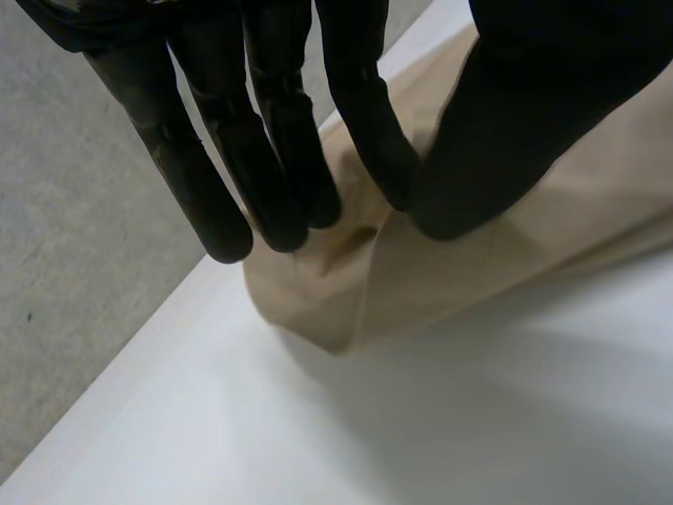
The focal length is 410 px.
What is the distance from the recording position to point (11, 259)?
43.8cm

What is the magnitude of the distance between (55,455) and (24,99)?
14.51 inches

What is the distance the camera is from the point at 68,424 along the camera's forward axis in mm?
424

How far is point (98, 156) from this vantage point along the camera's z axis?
481mm

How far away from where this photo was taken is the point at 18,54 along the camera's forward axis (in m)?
0.44

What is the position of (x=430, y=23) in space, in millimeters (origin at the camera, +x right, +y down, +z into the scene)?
(149, -373, 658)

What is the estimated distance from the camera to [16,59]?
1.432 feet

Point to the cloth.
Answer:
[347, 289]

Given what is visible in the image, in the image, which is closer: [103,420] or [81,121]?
[103,420]

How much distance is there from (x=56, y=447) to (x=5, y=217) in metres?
0.24

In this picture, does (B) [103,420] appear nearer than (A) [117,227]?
Yes

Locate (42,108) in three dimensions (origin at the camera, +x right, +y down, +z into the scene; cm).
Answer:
(-32.4, -16.2, 45.0)

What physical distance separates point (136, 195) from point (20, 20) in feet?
0.69

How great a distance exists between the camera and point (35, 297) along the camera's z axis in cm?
45.0

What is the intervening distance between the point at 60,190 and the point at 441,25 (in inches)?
22.24

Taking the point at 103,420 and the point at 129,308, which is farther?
the point at 129,308

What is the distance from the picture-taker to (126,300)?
50.1 centimetres

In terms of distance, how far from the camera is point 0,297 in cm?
43.4
